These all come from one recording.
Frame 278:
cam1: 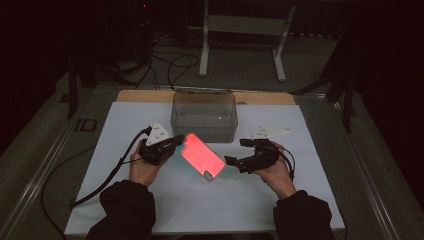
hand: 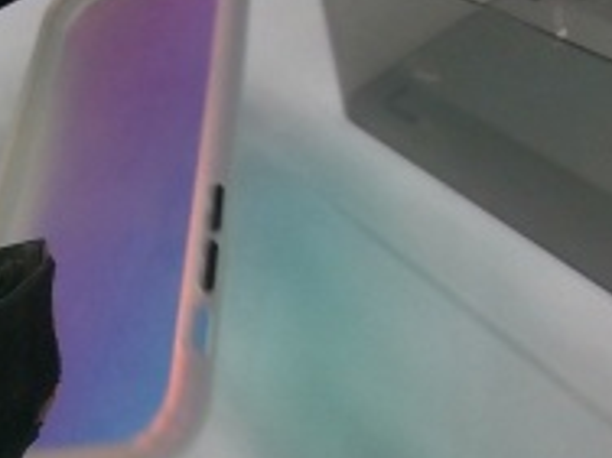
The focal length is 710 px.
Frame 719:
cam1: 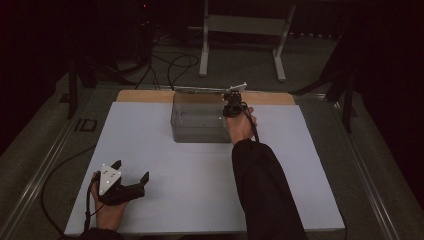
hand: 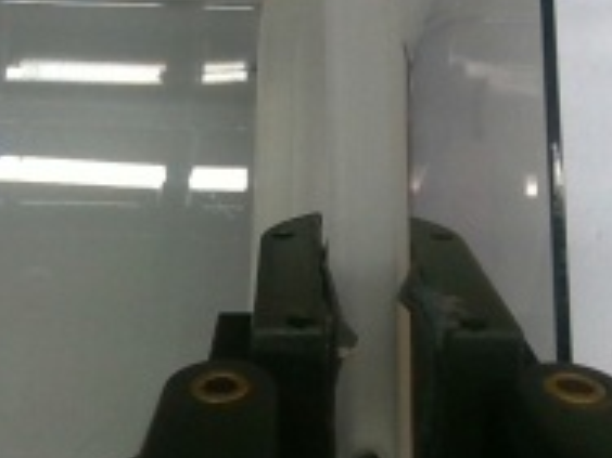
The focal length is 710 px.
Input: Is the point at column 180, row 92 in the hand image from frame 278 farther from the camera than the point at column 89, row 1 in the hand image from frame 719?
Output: No.
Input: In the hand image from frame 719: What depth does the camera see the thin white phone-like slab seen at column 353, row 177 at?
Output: 0.086 m.
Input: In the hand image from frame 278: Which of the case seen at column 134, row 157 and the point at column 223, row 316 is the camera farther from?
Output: The point at column 223, row 316.
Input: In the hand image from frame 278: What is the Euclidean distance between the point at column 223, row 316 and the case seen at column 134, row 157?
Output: 0.135 m.
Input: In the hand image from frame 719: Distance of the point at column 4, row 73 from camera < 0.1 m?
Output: No.
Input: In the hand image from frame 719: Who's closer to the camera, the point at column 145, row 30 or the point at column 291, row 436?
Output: The point at column 291, row 436.
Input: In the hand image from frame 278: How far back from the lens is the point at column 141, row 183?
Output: 0.155 m.
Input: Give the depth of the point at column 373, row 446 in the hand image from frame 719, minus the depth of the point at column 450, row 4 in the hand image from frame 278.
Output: -0.151 m.
